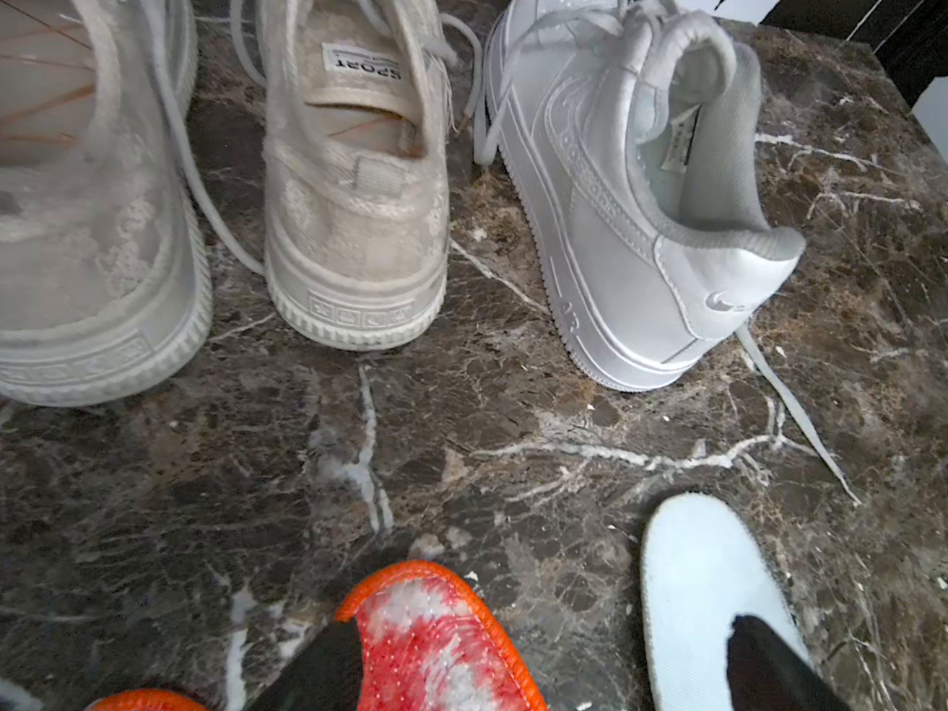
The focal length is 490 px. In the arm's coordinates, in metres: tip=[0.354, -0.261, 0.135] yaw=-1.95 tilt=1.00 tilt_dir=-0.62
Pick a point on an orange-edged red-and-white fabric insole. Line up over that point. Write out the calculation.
Orange-edged red-and-white fabric insole: pixel (448, 693)
Where the gripper would land: (437, 638)
Offset right in the image ≈ 0.004 m
Offset up in the image ≈ -0.017 m
Image right, in the arm's axes = (cos(yaw), sin(yaw)) = (cos(-1.95), sin(-1.95)) = (-0.370, -0.929)
Image up, in the arm's axes = (-sin(yaw), cos(yaw)) = (0.929, -0.370)
Move = offset right × image right + offset up × image up = 0.004 × (-0.370, -0.929) + (-0.017) × (0.929, -0.370) = (-0.017, 0.003) m
Goal = tip + move = (0.354, -0.261) + (-0.017, 0.003) = (0.337, -0.258) m
Length of the move = √((-0.017)² + 0.003²) = 0.017 m
Lined up before moving (within 0.02 m)? 0.017 < 0.02, so yes
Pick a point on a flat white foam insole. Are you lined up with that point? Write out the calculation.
Flat white foam insole: pixel (689, 603)
Where the gripper would land: (437, 638)
Offset right in the image ≈ 0.112 m
Offset up in the image ≈ 0.013 m
Image right, in the arm's axes = (cos(yaw), sin(yaw)) = (cos(-1.95), sin(-1.95)) = (-0.370, -0.929)
Image up, in the arm's axes = (-sin(yaw), cos(yaw)) = (0.929, -0.370)
Move = offset right × image right + offset up × image up = 0.112 × (-0.370, -0.929) + 0.013 × (0.929, -0.370) = (-0.029, -0.109) m
Goal = tip + move = (0.354, -0.261) + (-0.029, -0.109) = (0.325, -0.370) m
Length of the move = √((-0.029)² + (-0.109)²) = 0.113 m
Lined up (within 0.02 m)? 0.113 ≥ 0.02, so no
